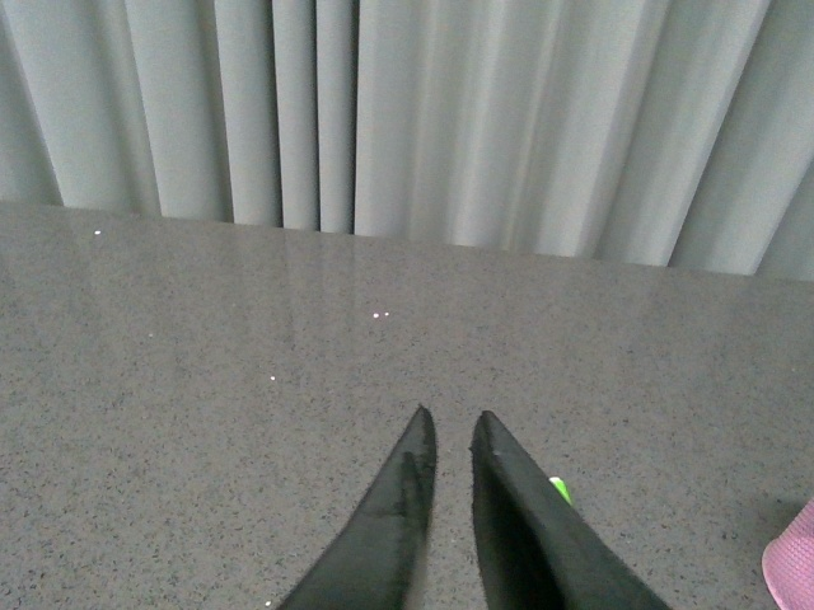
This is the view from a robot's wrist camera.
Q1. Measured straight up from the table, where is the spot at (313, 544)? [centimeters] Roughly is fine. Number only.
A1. 0

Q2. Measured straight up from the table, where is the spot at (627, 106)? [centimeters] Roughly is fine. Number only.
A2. 19

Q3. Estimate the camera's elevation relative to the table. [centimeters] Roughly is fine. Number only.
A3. 30

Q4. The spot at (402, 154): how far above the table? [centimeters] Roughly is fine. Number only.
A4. 11

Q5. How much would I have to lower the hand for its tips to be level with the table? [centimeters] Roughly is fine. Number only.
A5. 22

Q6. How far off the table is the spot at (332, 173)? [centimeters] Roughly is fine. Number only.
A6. 8

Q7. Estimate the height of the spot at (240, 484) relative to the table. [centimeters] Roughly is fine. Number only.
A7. 0

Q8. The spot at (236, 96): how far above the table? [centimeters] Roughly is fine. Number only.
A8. 17

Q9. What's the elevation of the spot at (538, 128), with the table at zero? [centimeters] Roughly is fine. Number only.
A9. 15

